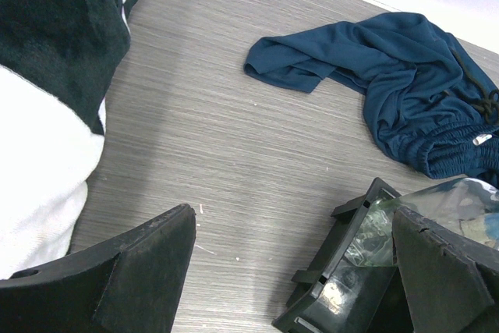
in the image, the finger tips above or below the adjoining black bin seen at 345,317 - Above.
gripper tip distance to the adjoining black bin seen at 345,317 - 0.284 metres.
